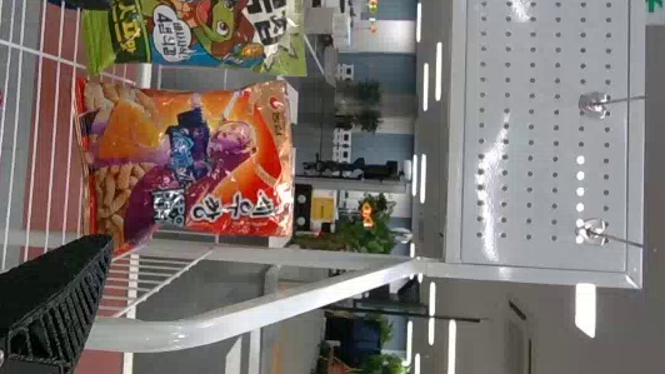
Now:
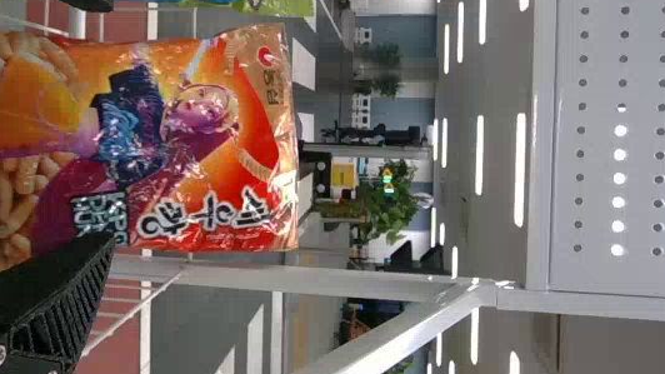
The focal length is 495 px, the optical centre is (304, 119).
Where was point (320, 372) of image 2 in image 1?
[310, 287]
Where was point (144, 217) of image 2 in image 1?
[195, 206]
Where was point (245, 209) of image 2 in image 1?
[259, 205]
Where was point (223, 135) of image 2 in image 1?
[245, 155]
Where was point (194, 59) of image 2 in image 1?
[229, 104]
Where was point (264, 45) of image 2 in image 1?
[273, 95]
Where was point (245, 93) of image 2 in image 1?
[261, 127]
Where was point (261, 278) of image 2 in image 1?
[267, 255]
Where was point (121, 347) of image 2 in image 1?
[105, 369]
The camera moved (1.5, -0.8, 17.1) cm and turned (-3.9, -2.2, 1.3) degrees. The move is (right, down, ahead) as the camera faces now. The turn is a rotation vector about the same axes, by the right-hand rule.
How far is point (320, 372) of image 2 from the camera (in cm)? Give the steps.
Same point in image 1: (310, 287)
Lens distortion: small
With the camera's turn undone = (310, 287) rotated by (3.9, 2.2, -1.3) degrees = (332, 250)
Shift in y = 250 - 372 = -122 px
Pixels from centre = 250 - 119 = 131 px
Depth = (focal length * move down - pixels from centre * move ahead) / shift = (495 * (-0.8) - 131 * 17.1) / (-122) = (-396 - 2240.1) / (-122) = -2636.1 / (-122) = 21.6 cm
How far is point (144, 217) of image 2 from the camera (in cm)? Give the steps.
Same point in image 1: (195, 206)
Lens distortion: small
With the camera's turn undone = (195, 206) rotated by (3.9, 2.2, -1.3) degrees = (217, 173)
Shift in x = 217 - 144 = 73 px
Pixels from centre = 217 - 304 = -87 px
Depth = (focal length * move right - pixels from centre * move ahead) / shift = (495 * 1.5 - (-87) * 17.1) / 73 = (742.5 - (-1487.7)) / 73 = 2230.2 / 73 = 30.6 cm
